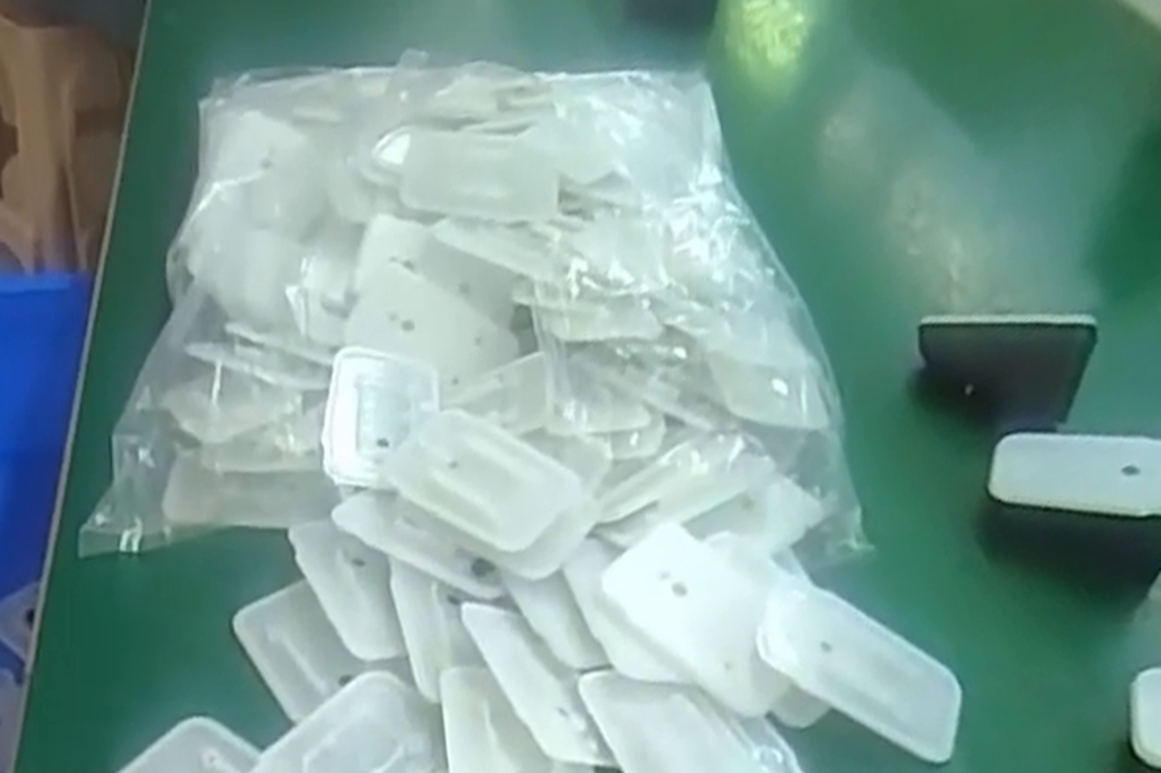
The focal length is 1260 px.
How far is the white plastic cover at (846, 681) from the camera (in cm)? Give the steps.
Opposite edges: (763, 609), (957, 726)
True span: about 7.5 cm
Apparent span = sqrt((957 - 763)^2 + (726 - 609)^2) = 227 px
Depth = focal length * true span / apparent span = 1260 * 7.5 / 227 = 41.6 cm
